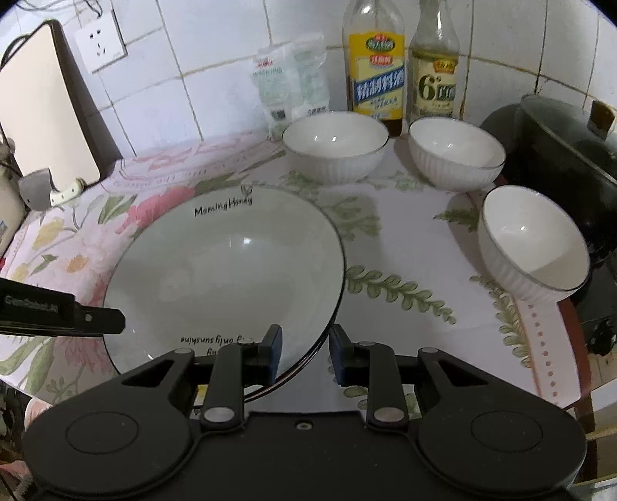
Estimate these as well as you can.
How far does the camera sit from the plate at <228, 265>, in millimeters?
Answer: 243 mm, roughly.
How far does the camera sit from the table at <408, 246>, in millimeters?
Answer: 261 mm, roughly.
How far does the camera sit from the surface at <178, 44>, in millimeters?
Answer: 304 mm, roughly.
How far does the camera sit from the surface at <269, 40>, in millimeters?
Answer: 313 mm, roughly.
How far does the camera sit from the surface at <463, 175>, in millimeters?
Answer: 247 mm, roughly.
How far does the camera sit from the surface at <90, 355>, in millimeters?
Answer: 231 mm, roughly.
